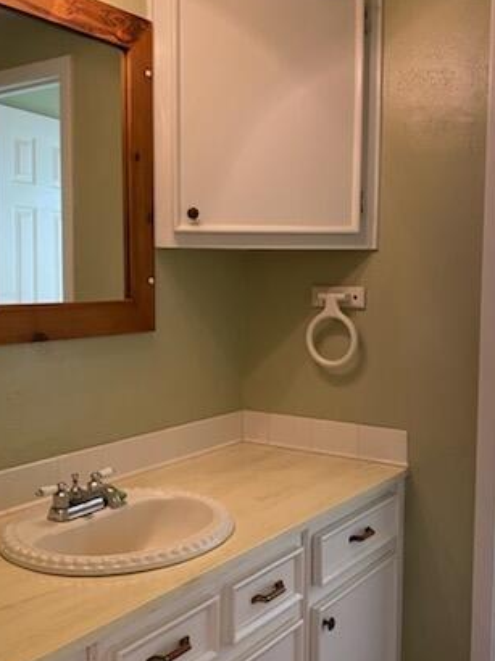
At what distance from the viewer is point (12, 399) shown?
1.73 m

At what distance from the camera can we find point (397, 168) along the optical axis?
2176mm

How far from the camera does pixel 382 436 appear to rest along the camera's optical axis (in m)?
2.26

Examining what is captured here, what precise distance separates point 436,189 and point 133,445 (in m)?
1.12

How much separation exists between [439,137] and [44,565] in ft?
5.01

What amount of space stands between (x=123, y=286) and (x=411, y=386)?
892 millimetres

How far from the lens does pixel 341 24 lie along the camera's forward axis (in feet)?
6.82

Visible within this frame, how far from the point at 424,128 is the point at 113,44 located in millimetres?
897

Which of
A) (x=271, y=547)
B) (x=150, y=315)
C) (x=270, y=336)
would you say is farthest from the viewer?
(x=270, y=336)

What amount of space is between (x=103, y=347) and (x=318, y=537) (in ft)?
2.40

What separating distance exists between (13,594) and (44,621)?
0.13m

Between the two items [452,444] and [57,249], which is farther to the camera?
[452,444]

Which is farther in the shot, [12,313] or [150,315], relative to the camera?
[150,315]

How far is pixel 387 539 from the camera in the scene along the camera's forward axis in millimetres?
2154

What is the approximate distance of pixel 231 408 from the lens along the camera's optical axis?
2.47 metres

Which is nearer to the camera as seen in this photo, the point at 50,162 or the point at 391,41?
the point at 50,162

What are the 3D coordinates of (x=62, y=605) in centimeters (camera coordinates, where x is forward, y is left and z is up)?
(125, 31, -46)

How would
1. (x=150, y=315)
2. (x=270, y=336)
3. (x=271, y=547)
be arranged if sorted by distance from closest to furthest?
(x=271, y=547), (x=150, y=315), (x=270, y=336)

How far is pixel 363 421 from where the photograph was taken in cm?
230

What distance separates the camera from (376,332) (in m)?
2.26

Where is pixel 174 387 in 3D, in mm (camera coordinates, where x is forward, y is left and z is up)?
(2218, 216, -170)

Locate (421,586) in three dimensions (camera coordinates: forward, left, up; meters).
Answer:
(2.24, -0.52, -0.76)

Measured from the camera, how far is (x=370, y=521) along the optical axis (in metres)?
2.05
